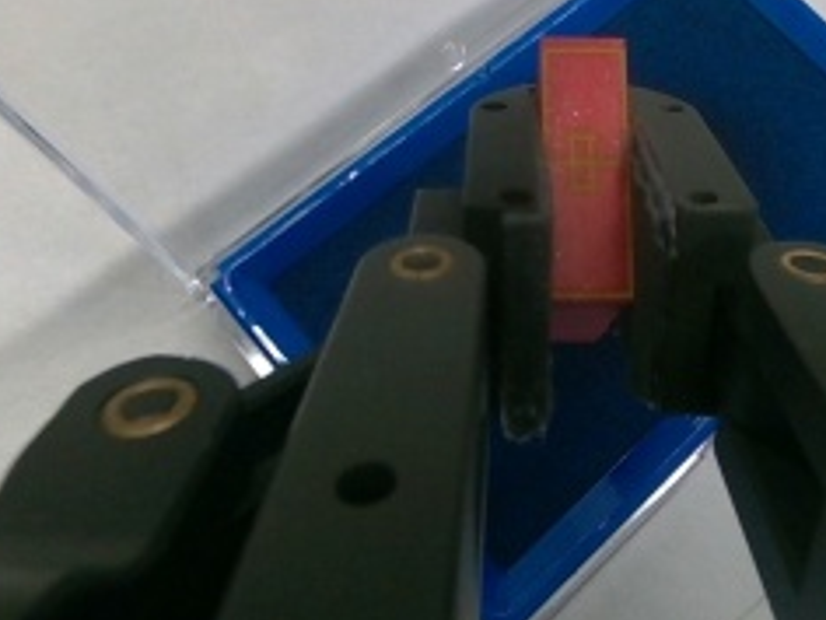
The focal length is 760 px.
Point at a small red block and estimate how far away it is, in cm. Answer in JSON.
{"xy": [586, 201], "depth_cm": 10.3}
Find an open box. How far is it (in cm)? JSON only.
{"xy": [810, 127], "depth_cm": 15.8}
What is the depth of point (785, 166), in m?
0.15
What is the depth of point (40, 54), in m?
0.17
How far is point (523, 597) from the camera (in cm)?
12.7
